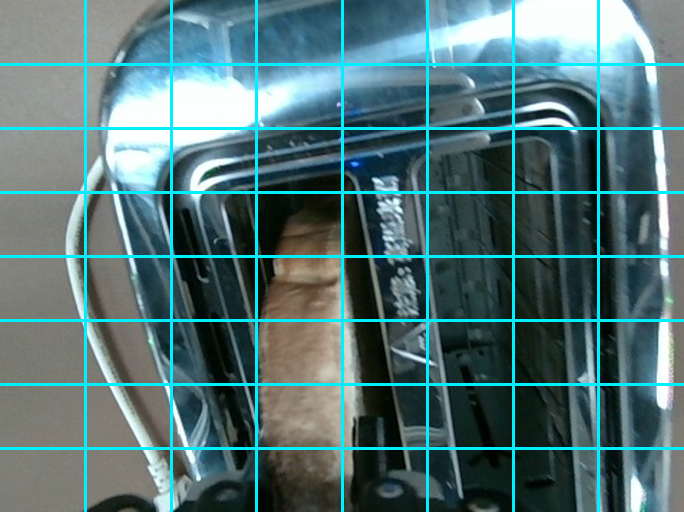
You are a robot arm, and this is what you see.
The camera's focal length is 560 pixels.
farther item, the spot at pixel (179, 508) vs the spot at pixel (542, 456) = The spot at pixel (542, 456)
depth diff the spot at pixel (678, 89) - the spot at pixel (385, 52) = 0.17 m
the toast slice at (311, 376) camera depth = 0.13 m
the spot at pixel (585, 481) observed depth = 0.18 m
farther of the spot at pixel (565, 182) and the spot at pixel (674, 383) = The spot at pixel (674, 383)
